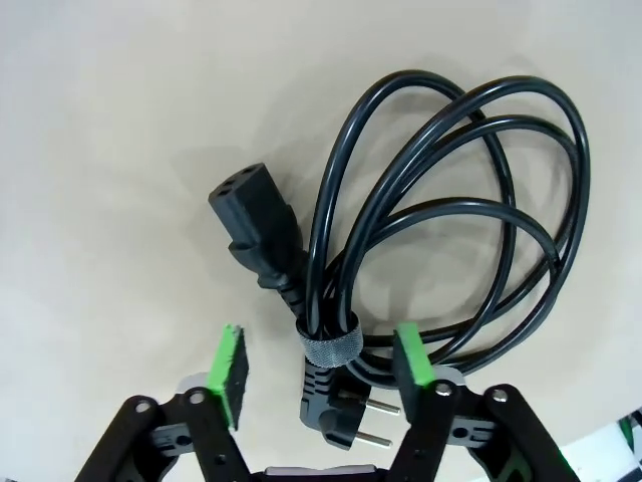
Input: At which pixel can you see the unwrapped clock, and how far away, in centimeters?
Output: I don't see the unwrapped clock anywhere in the frame.
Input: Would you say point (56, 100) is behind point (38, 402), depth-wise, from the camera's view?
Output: No
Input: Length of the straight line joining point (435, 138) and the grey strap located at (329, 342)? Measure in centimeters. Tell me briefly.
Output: 8.0 cm
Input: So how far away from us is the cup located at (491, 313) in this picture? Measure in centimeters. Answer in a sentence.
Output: I don't see any cup in this image.
